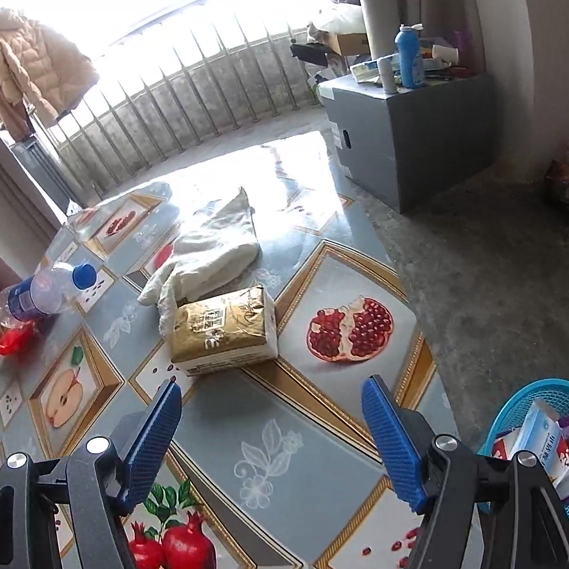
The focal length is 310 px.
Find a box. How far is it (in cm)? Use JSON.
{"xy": [226, 331], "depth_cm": 20.4}
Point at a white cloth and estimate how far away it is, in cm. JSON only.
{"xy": [210, 254], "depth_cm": 27.7}
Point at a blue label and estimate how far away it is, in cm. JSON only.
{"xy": [21, 304], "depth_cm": 32.7}
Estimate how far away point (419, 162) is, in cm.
79.4
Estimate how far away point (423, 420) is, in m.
0.085
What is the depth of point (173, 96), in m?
1.689
